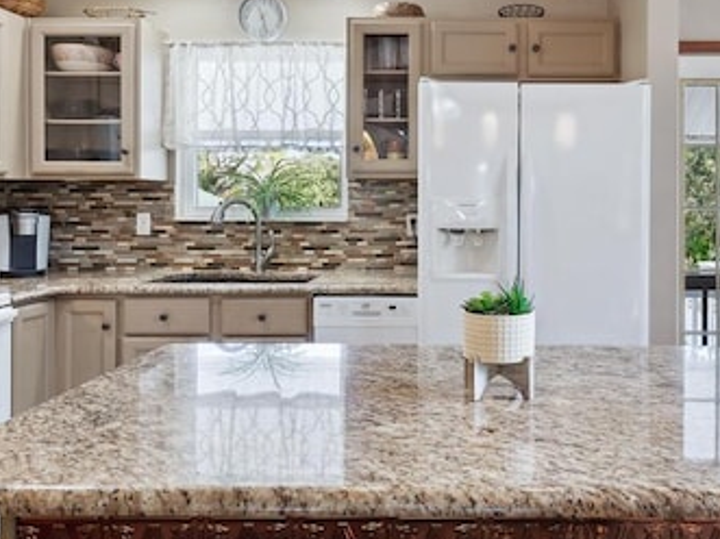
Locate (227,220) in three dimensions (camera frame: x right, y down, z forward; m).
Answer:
(-0.69, -0.26, 3.83)

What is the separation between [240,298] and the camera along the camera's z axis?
3.24m

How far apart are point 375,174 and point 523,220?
2.77ft

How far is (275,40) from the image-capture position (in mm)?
3704

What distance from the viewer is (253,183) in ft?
12.4

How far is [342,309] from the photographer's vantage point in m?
3.20

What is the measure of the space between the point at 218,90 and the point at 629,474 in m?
3.16

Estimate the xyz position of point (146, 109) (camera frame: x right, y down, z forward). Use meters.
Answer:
(-1.03, -0.77, 3.50)

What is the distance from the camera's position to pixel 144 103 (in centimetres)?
347

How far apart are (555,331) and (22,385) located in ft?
7.09

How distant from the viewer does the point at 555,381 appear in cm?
156

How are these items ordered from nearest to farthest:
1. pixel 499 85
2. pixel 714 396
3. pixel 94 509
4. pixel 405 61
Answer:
pixel 94 509 → pixel 714 396 → pixel 499 85 → pixel 405 61

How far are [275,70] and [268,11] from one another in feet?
0.98

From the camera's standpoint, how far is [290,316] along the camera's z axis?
325 centimetres

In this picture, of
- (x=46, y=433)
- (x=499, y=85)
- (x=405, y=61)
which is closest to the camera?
(x=46, y=433)

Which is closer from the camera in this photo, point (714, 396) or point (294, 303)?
point (714, 396)

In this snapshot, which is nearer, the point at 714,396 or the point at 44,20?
the point at 714,396

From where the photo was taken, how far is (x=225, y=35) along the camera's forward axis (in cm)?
376

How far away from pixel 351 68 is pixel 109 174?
1.25 meters

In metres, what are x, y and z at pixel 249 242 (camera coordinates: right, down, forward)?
(-0.58, -0.15, 3.84)

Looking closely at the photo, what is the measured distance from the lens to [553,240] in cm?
297

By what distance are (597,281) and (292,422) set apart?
2050mm

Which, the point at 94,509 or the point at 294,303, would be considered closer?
the point at 94,509
